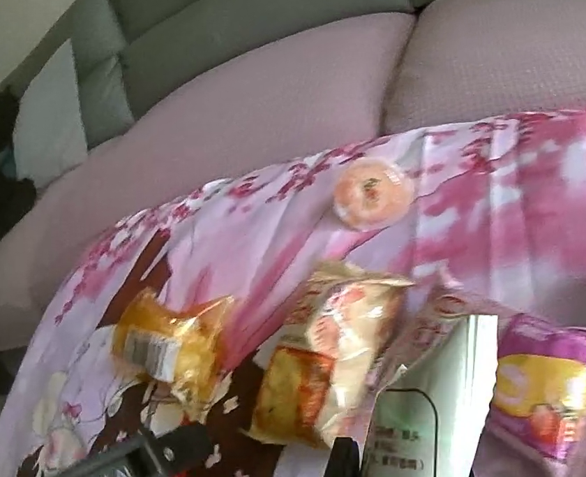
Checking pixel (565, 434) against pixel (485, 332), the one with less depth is pixel (485, 332).
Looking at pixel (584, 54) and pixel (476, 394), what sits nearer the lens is pixel (476, 394).
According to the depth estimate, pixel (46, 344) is 16 in from the camera.
